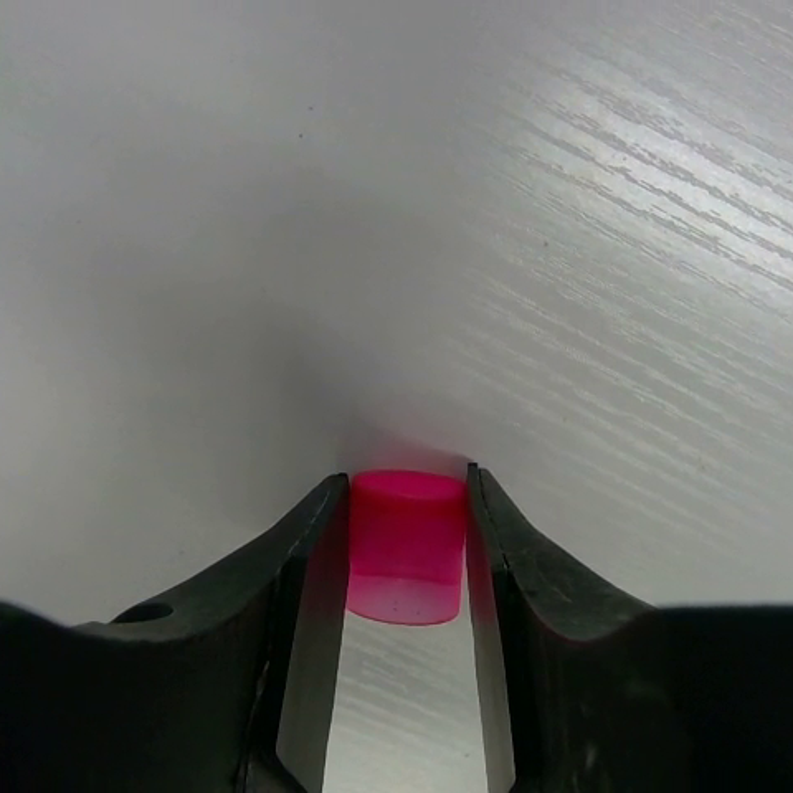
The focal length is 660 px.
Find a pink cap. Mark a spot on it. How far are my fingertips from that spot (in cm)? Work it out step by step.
Where the fingertips would meet: at (408, 486), depth ~ 14.9 cm
Pink cap: at (407, 512), depth ~ 13.8 cm
Ahead = object depth - fingertip depth = 13.8 - 14.9 = -1.1 cm
Right of the fingertips ~ 0.0 cm
Down from the fingertips ~ 0.4 cm
Total distance = sqrt(ahead**2 + right**2 + down**2) = sqrt((-1.1)**2 + 0.0**2 + 0.4**2) = 1.2 cm
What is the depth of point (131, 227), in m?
0.137
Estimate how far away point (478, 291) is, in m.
0.138
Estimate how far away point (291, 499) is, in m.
0.153
